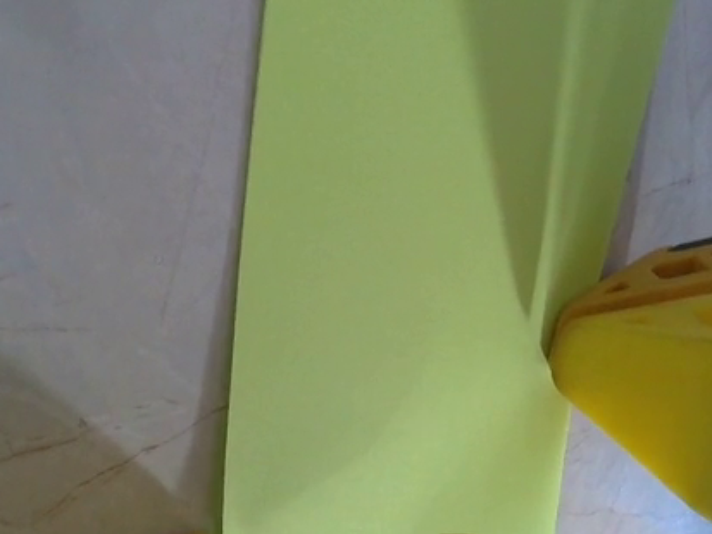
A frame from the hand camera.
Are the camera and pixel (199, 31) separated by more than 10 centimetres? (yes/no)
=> no
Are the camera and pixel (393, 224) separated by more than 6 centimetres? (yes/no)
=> yes
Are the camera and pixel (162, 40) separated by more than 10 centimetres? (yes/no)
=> no
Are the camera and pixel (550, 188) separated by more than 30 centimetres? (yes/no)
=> no
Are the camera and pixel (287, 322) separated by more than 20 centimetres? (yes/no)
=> no
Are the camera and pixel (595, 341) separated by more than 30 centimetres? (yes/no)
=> no
